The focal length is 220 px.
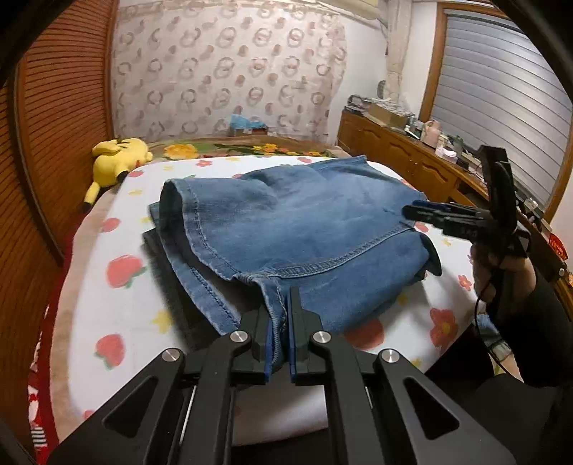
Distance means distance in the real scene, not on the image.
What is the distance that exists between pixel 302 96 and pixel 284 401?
237.6 cm

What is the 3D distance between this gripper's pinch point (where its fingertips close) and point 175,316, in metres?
0.120

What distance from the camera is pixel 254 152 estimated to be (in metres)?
1.235

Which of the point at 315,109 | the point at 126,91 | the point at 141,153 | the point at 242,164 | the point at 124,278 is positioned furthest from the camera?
the point at 315,109

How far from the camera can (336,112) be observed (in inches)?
82.93

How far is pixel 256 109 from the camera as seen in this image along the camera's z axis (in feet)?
6.266

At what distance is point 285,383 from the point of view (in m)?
0.158

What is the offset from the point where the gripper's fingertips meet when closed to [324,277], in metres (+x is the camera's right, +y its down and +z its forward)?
(0.034, -0.008, 0.033)

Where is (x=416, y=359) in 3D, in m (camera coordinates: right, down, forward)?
(0.147, 0.128, 0.181)

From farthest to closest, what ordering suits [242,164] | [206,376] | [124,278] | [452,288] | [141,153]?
[141,153]
[242,164]
[452,288]
[124,278]
[206,376]

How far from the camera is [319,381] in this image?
0.217 feet

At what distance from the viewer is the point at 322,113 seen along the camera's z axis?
2042 mm

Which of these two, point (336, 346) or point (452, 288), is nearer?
point (336, 346)

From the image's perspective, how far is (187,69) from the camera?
56.04 inches

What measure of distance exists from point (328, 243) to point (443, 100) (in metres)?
2.226

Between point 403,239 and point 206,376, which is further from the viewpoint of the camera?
point 403,239

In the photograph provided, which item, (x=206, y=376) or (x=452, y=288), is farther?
(x=452, y=288)

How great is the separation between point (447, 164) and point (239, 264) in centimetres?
160.5

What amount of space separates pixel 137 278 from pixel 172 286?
0.046m

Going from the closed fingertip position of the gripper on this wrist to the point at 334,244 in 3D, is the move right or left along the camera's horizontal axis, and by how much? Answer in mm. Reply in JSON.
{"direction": "right", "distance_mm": 47}

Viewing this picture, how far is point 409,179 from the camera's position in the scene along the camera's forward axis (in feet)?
4.831

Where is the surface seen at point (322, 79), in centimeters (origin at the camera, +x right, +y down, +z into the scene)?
(42.7, -164.6, 178.7)

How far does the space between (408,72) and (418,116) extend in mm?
527

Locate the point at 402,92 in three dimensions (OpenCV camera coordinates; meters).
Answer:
(1.258, -1.539, 1.637)

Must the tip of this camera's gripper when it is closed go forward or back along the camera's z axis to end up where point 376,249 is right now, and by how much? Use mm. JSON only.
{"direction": "forward", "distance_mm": 65}

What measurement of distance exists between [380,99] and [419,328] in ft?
7.761

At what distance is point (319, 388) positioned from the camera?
158mm
